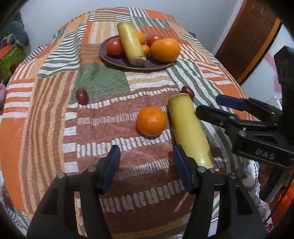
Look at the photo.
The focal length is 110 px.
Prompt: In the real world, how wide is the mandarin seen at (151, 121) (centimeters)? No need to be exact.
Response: Roughly 4 cm

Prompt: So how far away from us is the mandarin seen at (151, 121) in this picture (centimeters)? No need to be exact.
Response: Roughly 13 cm

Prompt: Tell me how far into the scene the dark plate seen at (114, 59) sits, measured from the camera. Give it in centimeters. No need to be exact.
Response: Roughly 21 cm

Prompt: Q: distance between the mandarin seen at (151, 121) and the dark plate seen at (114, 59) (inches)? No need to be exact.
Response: Roughly 7 in

